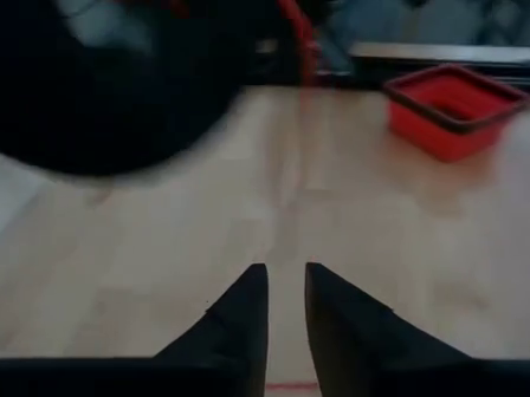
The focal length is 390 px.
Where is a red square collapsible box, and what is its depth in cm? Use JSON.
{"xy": [437, 122], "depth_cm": 39.5}
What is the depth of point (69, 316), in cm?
29.3
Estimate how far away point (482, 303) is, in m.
0.29
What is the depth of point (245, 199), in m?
0.39
